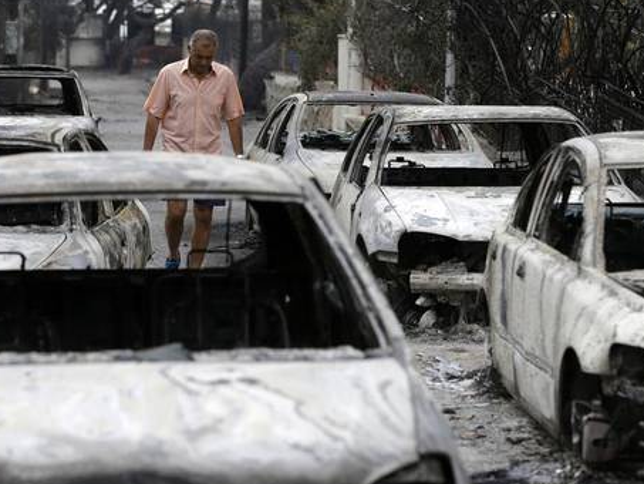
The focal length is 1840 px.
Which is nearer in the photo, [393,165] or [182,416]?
[182,416]

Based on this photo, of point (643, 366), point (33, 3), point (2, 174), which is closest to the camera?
point (2, 174)

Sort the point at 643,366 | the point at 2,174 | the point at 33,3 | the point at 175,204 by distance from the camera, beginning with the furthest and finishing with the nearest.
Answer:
the point at 33,3 > the point at 175,204 > the point at 643,366 > the point at 2,174

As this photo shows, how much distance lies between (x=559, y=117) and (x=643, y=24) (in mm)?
6249

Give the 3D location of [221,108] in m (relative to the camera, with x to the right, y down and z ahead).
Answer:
(-0.71, -0.94, 12.98)

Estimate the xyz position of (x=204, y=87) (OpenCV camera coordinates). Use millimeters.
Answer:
(-824, -1078, 12898)

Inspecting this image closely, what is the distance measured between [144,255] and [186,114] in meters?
1.92

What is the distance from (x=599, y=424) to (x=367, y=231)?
15.8ft

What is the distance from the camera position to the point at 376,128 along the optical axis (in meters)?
12.9

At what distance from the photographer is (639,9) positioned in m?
16.2

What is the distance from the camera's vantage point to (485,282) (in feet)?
30.6

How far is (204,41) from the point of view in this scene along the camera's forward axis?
12826mm

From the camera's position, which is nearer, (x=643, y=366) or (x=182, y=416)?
(x=182, y=416)

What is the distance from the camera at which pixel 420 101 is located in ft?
51.7

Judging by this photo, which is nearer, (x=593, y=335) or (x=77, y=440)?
(x=77, y=440)

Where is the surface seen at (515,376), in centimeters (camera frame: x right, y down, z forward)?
(89, 62, 843)

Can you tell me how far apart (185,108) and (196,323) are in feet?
21.9

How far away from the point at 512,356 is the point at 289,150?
7.66 m

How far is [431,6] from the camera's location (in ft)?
73.5

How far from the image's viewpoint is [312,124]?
30663 mm

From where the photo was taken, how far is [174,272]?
21.3 feet

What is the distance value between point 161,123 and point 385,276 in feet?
7.47

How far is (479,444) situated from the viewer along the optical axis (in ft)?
26.7
